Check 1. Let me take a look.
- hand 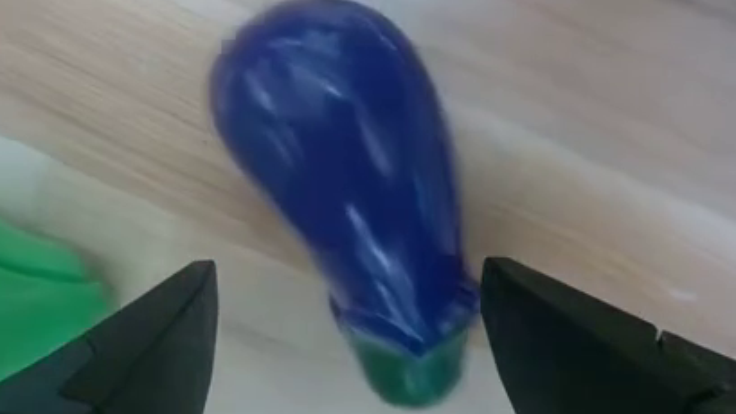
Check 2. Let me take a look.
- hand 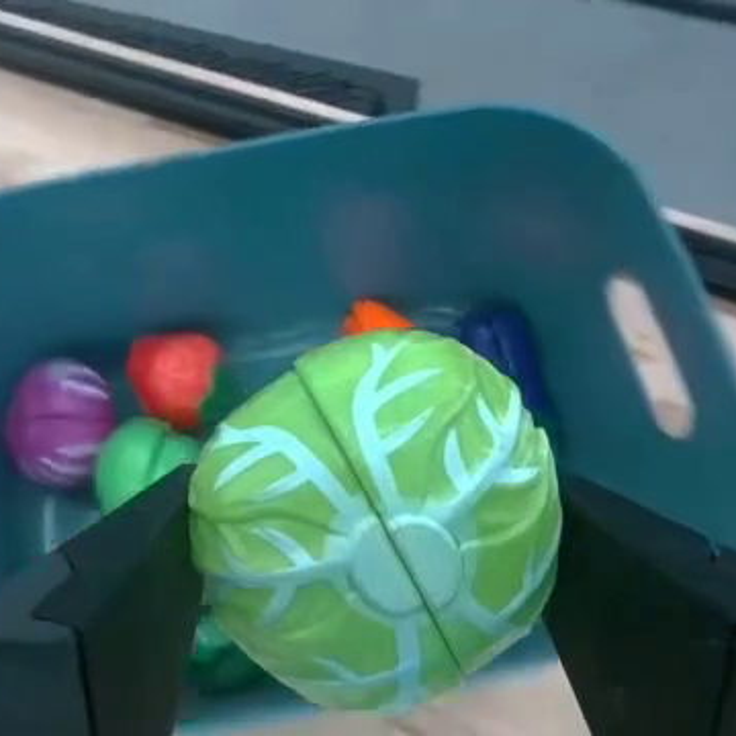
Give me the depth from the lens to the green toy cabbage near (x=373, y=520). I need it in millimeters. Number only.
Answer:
79
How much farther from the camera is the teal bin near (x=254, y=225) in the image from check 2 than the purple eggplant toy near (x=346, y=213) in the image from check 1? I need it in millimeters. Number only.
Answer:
185
